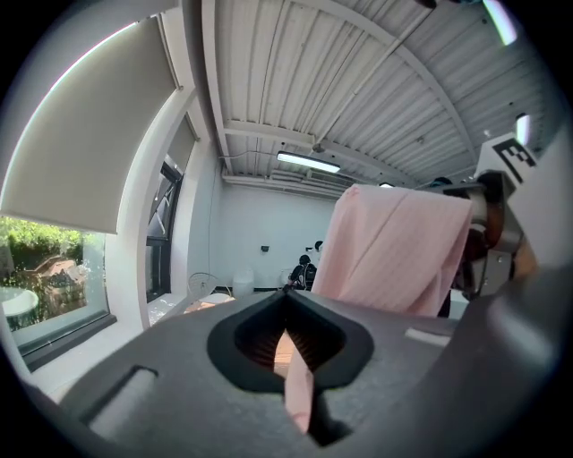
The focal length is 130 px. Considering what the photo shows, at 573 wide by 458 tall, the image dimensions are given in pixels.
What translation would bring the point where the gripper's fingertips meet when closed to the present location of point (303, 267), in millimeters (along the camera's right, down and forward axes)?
(284, 601, 1961)

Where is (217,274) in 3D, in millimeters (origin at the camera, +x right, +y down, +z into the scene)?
(-1517, 1082, 2729)

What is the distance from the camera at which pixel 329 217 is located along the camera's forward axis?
366.5 cm

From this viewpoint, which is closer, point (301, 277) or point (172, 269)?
point (172, 269)

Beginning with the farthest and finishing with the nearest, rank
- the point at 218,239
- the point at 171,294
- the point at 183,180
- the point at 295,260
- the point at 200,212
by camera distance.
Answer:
1. the point at 295,260
2. the point at 218,239
3. the point at 200,212
4. the point at 183,180
5. the point at 171,294

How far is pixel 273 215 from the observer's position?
3280 mm

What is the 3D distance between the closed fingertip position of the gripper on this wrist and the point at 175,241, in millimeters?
1843

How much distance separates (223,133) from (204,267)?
209.7cm

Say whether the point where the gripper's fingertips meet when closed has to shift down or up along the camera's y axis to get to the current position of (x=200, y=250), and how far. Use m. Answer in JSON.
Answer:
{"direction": "down", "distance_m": 0.326}

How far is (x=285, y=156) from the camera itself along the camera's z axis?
205.2 cm

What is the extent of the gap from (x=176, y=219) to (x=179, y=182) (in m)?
0.49

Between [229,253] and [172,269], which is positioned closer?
[172,269]

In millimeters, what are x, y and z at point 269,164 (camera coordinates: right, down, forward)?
(-363, -1370, 2837)

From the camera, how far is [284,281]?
2782mm

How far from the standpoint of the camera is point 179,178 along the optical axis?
141.7 cm

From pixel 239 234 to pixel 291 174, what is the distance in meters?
1.83

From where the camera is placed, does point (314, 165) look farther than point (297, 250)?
No

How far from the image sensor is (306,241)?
11.183 feet

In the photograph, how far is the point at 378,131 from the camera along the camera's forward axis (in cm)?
161.1

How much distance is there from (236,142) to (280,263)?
2722 millimetres

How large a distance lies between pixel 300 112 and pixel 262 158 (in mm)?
1327

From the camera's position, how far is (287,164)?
2.80m

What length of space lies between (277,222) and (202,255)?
1839 mm

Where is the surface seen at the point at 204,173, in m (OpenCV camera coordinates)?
(-1.163, -0.760, 1.710)

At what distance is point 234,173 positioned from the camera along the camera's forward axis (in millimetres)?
3063

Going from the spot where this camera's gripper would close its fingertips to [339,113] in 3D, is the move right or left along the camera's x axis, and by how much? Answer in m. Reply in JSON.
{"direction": "right", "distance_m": 0.620}

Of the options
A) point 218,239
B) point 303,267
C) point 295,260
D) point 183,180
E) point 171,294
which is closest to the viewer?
point 171,294
